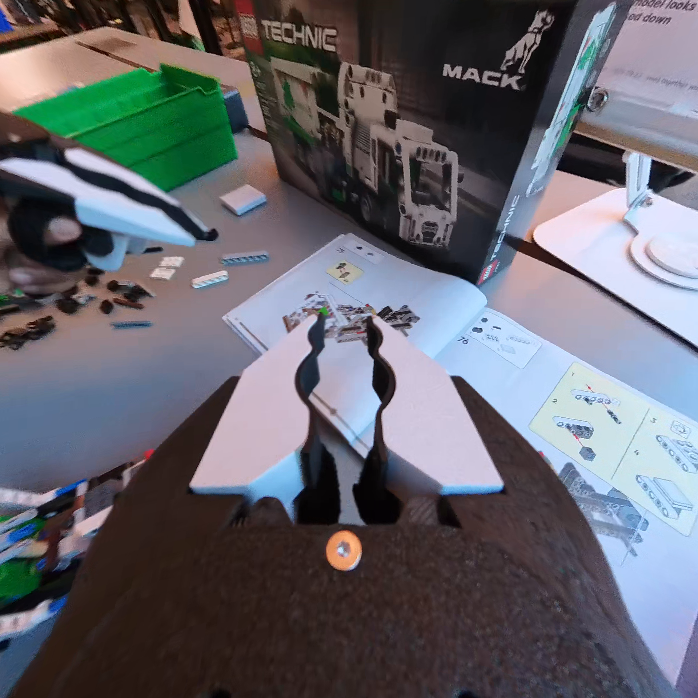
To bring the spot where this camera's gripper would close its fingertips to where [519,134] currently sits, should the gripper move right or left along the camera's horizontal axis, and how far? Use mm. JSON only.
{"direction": "right", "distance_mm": 106}

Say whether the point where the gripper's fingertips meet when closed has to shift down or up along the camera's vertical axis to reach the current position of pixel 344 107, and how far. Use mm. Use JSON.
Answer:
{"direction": "up", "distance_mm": 209}

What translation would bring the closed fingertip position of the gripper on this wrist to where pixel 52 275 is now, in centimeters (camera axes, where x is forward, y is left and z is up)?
(7.3, 22.7, 4.2)

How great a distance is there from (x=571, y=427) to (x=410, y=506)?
0.21m

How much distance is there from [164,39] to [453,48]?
4955mm

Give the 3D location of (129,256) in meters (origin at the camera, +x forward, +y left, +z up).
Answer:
(0.379, 0.285, 0.120)

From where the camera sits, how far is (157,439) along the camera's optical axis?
9.31 inches

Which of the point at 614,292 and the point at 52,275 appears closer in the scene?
the point at 52,275

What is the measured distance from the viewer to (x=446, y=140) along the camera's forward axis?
8.48 inches

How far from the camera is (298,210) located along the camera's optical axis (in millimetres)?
402

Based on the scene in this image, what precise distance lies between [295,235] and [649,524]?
400 mm

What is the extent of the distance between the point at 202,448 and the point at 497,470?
7.0 centimetres

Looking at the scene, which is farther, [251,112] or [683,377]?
[251,112]

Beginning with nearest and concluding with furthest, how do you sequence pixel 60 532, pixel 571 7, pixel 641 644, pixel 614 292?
pixel 641 644 < pixel 571 7 < pixel 60 532 < pixel 614 292

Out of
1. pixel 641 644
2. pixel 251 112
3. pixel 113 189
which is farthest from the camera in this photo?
pixel 251 112

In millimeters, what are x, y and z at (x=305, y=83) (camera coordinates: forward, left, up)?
(292, 43, 265)

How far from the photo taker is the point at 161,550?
0.05 metres

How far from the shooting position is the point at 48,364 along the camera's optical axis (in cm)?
29.1

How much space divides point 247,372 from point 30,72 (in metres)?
1.50

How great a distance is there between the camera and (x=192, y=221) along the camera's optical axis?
222 millimetres

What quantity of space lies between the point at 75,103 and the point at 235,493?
724 mm

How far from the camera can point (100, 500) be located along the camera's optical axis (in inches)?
6.60

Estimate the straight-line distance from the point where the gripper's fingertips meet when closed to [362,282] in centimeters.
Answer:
16.3

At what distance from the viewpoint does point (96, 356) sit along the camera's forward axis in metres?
0.29

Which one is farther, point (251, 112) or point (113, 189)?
point (251, 112)

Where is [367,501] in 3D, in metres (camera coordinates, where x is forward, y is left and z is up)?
(0.197, -0.013, -0.102)

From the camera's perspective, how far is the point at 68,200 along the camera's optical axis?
17.5cm
